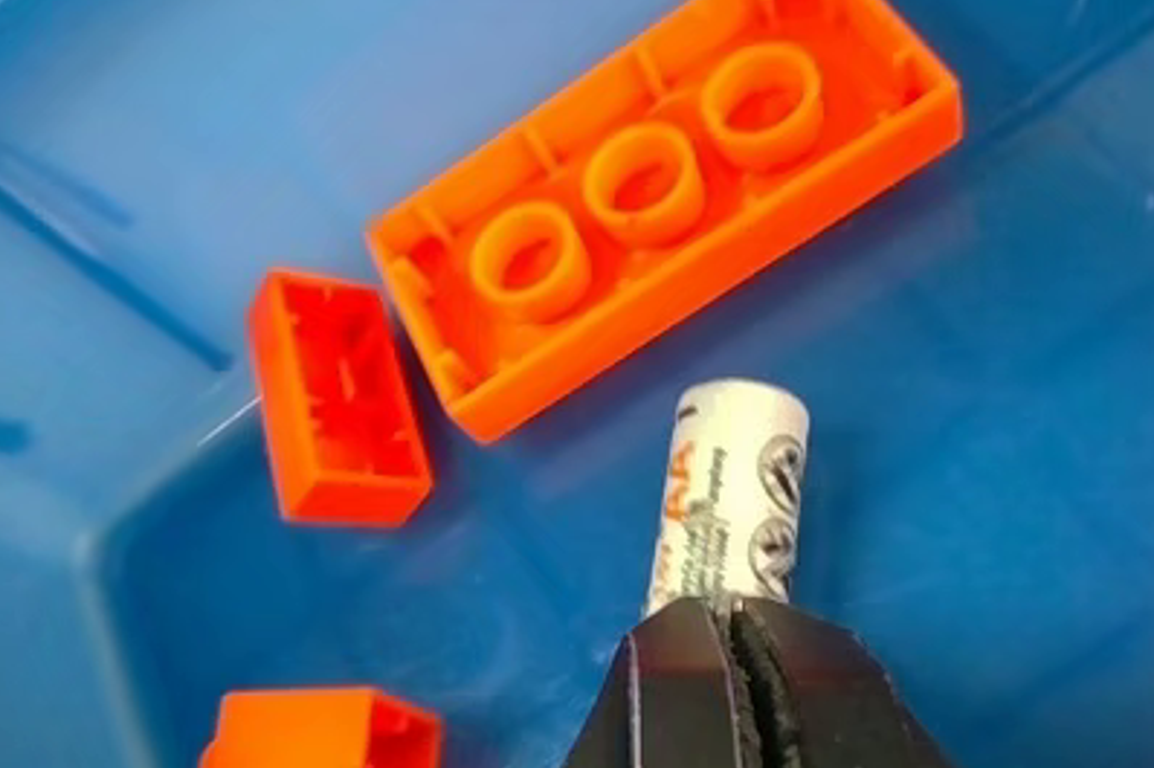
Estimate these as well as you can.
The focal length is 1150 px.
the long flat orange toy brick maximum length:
63 millimetres
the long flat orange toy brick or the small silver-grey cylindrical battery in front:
the small silver-grey cylindrical battery
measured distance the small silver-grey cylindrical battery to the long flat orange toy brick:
45 millimetres
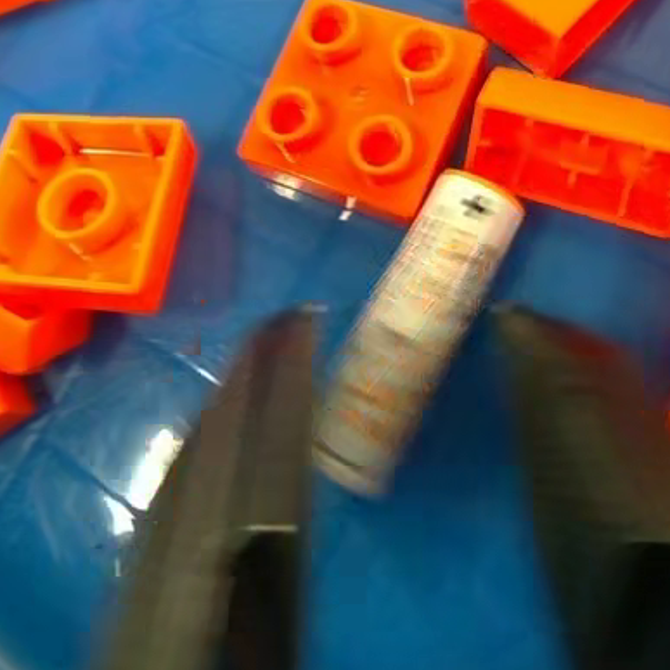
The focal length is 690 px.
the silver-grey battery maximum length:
49 millimetres
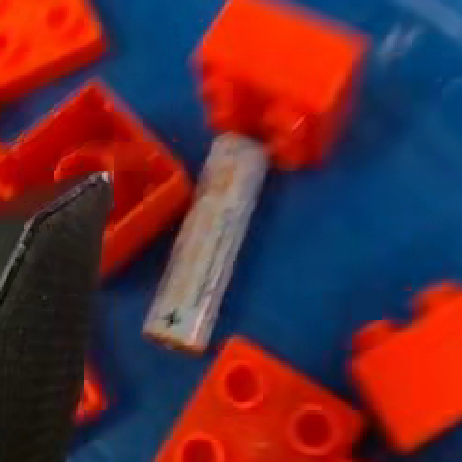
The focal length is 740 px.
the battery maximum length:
49 millimetres
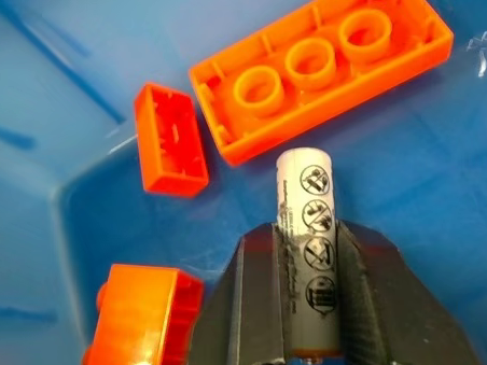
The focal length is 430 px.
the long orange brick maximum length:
63 millimetres
